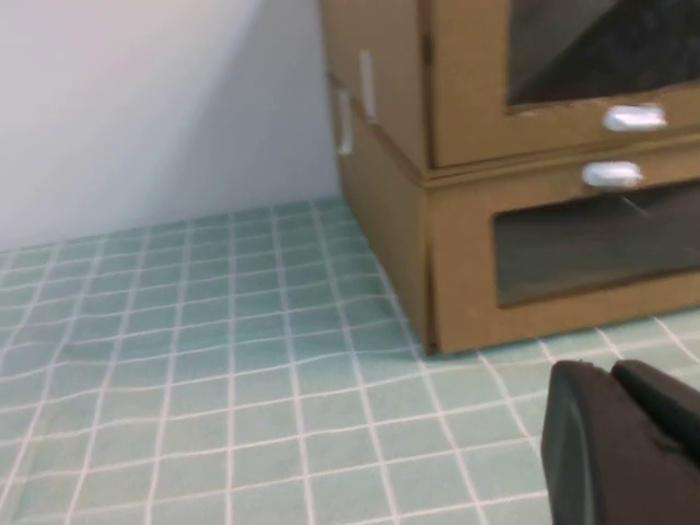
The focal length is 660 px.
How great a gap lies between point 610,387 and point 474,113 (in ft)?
1.10

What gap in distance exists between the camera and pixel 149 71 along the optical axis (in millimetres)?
687

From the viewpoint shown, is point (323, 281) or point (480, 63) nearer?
point (480, 63)

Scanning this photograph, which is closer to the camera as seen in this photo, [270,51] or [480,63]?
[480,63]

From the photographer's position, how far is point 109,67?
2.221ft

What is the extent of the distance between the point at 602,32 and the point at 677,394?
1.207 feet

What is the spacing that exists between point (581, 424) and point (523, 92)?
0.36 metres

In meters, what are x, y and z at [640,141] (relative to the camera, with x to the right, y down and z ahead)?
(0.194, -0.086, 0.450)

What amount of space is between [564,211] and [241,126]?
39.6 centimetres

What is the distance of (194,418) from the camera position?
468 millimetres

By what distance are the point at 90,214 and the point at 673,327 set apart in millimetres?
596

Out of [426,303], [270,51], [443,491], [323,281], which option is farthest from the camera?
[270,51]

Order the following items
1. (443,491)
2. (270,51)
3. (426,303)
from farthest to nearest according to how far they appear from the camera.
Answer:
1. (270,51)
2. (426,303)
3. (443,491)

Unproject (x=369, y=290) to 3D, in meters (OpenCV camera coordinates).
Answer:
(0.016, 0.019, 0.595)

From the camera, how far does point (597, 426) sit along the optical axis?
9.2 centimetres

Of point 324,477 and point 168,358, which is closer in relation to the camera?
point 324,477

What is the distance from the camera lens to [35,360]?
549mm

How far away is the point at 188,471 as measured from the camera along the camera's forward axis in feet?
1.39

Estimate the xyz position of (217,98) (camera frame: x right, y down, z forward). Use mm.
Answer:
(-144, -183, 714)

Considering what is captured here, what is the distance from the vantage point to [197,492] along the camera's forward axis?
0.41m

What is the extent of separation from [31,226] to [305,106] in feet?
1.09

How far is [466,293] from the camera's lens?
47.4 cm

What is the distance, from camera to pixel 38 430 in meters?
0.47
